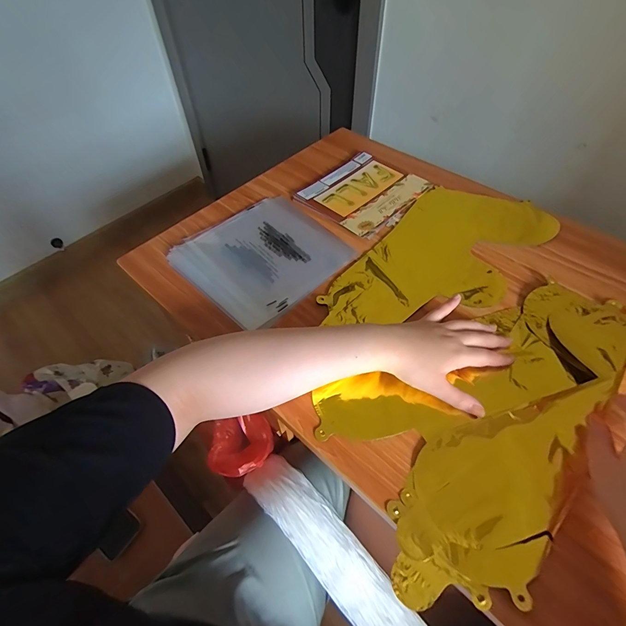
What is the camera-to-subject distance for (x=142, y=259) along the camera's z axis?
0.548m

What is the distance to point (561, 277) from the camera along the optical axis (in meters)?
0.496

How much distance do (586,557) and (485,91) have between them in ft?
3.240

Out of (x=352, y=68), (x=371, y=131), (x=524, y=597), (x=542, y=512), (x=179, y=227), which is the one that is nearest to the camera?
(x=524, y=597)

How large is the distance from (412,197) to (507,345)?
1.004 feet

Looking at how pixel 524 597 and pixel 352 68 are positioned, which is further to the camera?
pixel 352 68

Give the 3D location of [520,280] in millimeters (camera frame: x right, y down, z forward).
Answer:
(296, -46, 499)

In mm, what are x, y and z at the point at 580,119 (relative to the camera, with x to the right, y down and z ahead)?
(694, -503, 905)

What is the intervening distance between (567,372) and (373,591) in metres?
0.376

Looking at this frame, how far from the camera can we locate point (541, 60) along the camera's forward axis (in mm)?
842

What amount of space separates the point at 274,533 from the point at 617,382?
1.576 ft

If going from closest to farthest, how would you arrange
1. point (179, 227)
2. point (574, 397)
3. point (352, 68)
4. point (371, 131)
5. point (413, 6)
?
1. point (574, 397)
2. point (179, 227)
3. point (413, 6)
4. point (352, 68)
5. point (371, 131)

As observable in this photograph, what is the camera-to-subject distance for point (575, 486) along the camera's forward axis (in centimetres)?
33.6

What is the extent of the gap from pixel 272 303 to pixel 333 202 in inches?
9.45

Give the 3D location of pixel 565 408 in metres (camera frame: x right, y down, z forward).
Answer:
(0.273, 0.104, 0.377)

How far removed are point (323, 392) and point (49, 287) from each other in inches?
59.78

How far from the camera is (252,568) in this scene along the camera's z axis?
46.6cm

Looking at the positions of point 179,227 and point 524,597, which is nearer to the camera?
point 524,597

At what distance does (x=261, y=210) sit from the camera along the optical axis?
23.56 inches

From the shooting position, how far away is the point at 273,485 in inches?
21.43

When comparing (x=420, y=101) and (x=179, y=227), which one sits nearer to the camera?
(x=179, y=227)

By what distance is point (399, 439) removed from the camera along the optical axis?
1.231 feet

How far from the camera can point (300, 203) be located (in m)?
0.612
